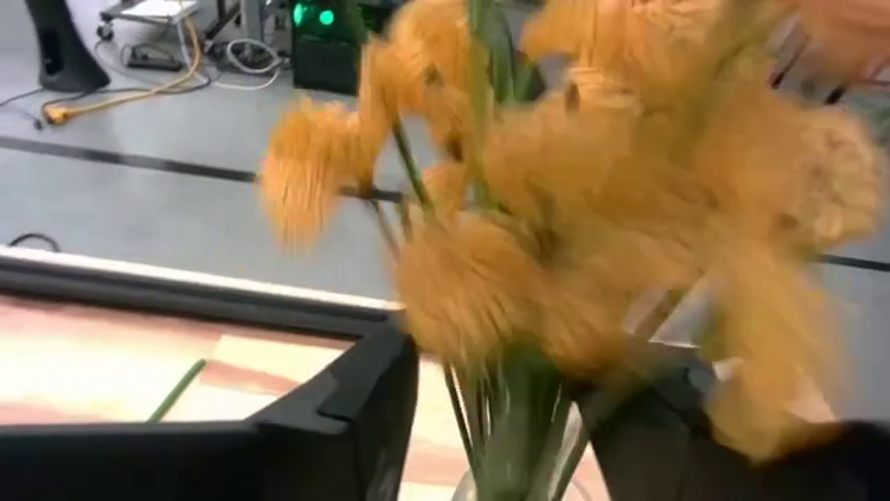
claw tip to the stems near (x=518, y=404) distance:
1 inch
